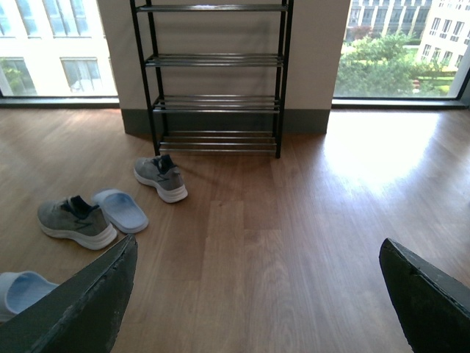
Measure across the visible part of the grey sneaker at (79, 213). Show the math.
Actual size ≈ 10.6 cm
Endpoints: (72, 239), (84, 200)
Size in the image = √((84 − 72)² + (239 − 200)²) = 41 px
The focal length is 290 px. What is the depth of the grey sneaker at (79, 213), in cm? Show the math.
Depth = focal length × actual size / size in the image = 290 × 10.6 / 41 = 75.0 cm
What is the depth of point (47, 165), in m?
1.101
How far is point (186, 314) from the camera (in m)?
0.625
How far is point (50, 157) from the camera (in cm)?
115.7
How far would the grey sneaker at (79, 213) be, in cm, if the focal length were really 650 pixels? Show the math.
Depth = focal length × actual size / size in the image = 650 × 10.6 / 41 = 168.0 cm
